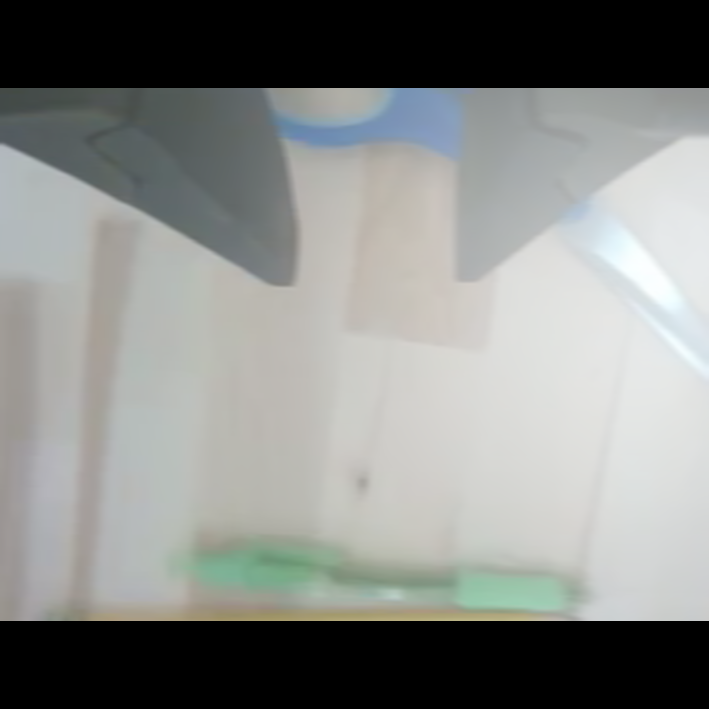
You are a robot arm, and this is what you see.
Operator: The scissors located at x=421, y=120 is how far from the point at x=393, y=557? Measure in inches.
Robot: 5.5
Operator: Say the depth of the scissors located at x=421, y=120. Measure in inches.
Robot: 7.6
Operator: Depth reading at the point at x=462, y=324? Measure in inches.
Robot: 7.9
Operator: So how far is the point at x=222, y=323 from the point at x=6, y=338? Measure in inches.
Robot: 3.1
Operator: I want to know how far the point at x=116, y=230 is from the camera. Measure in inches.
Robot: 8.7
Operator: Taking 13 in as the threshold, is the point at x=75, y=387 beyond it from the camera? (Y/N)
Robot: N
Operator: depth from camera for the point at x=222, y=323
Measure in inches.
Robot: 8.6
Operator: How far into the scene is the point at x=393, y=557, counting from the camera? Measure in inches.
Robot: 8.4
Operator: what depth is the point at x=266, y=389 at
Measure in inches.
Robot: 8.5
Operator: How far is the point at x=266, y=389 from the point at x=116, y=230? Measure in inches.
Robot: 2.9
